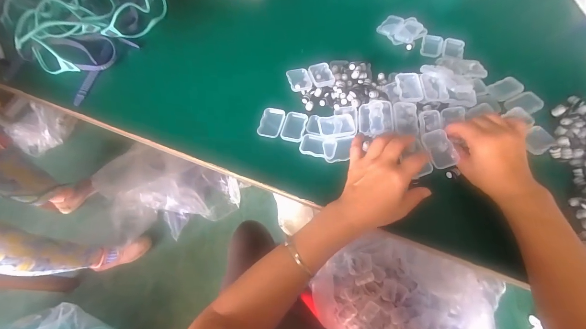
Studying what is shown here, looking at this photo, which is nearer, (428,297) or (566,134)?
(566,134)

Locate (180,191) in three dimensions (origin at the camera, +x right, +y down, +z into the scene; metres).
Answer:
(-0.442, 0.105, 1.053)

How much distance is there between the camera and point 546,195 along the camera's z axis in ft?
1.01

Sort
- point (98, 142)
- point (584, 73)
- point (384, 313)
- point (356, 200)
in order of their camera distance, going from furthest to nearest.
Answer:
1. point (98, 142)
2. point (384, 313)
3. point (584, 73)
4. point (356, 200)

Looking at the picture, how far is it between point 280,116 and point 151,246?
89.4cm

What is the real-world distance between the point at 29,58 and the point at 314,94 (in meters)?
0.59

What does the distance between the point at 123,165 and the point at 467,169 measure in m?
1.10

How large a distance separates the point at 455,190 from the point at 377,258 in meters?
0.51

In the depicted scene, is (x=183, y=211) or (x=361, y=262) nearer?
(x=361, y=262)

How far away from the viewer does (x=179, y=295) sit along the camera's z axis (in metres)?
1.03

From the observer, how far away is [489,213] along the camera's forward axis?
37.1 centimetres

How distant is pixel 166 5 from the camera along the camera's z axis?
622 millimetres

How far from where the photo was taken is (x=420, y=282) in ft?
2.67

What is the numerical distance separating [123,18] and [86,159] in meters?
1.15

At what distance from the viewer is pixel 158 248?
41.56 inches

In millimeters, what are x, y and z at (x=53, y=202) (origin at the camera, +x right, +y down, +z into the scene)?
(-963, 155, 1075)

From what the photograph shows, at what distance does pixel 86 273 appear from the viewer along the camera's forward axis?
102.2cm

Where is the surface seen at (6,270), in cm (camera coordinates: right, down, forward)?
(-76.1, 28.2, 71.2)

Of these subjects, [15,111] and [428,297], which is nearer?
[428,297]

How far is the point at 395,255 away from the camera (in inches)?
31.83

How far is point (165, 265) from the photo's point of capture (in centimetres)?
104.7

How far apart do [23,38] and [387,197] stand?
0.72 metres

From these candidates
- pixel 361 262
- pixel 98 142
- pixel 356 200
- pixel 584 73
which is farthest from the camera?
pixel 98 142
